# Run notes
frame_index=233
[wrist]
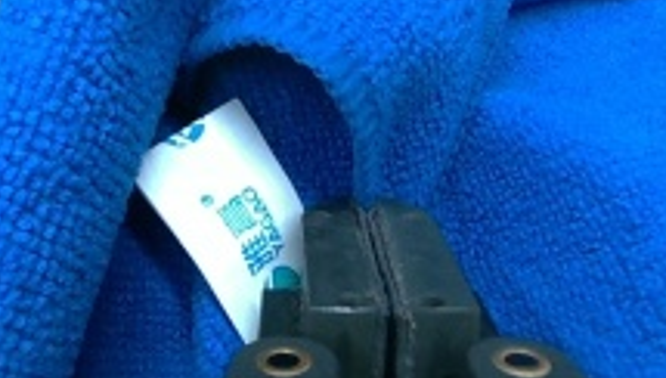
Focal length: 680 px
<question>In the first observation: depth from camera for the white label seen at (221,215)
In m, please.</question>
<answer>Approximately 0.094m.</answer>
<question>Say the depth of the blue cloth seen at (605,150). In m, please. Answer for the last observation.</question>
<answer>Approximately 0.101m.</answer>
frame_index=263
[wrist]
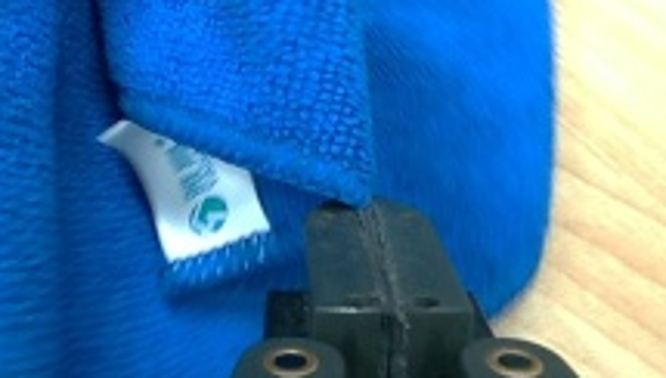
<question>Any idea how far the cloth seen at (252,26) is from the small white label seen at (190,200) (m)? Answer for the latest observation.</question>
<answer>Approximately 0.034m.</answer>
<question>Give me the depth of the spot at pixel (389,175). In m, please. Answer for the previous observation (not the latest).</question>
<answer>Approximately 0.100m.</answer>
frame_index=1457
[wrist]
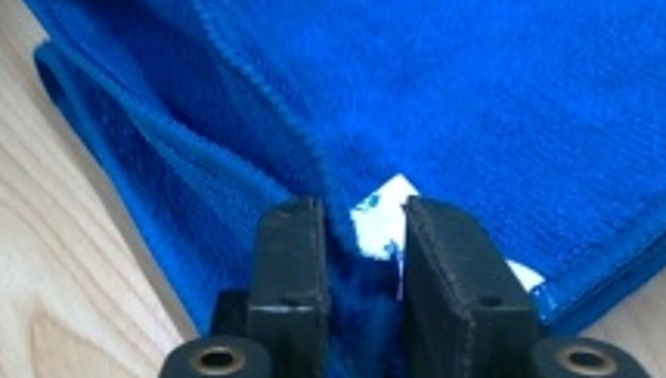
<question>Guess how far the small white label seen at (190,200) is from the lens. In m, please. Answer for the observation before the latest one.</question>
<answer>Approximately 0.126m.</answer>
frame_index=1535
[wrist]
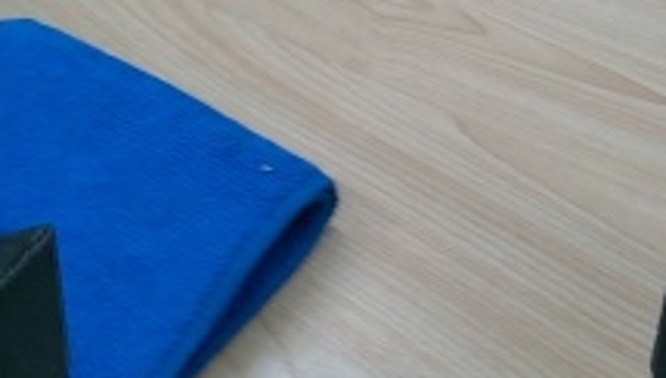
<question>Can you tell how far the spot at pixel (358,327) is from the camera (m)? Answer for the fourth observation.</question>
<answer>Approximately 0.183m.</answer>
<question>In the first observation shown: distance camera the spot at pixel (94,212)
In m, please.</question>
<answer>Approximately 0.076m.</answer>
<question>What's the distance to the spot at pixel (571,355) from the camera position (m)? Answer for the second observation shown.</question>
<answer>Approximately 0.131m.</answer>
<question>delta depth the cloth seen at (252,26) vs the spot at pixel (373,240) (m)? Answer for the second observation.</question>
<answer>Approximately 0.030m.</answer>
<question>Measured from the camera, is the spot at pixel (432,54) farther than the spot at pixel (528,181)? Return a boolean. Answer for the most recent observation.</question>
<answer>True</answer>
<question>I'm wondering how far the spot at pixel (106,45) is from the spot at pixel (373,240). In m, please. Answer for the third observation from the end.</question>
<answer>Approximately 0.072m.</answer>
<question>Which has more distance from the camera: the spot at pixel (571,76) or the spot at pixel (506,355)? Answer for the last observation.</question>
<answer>The spot at pixel (571,76).</answer>
